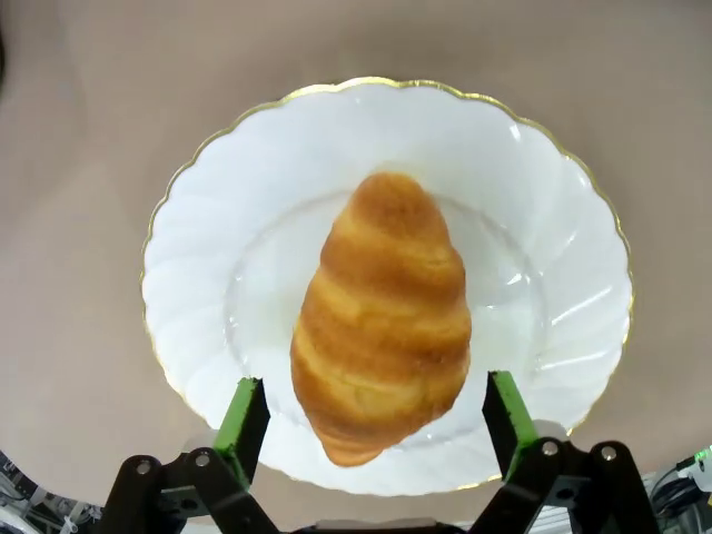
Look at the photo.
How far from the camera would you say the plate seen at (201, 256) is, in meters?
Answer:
~0.156m
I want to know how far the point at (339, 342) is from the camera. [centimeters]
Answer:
~12.7cm
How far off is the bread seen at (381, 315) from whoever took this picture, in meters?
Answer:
~0.122m
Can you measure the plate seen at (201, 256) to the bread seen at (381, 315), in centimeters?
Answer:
~8.1cm
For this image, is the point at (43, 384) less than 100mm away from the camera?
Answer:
no
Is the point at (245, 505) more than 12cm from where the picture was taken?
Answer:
no
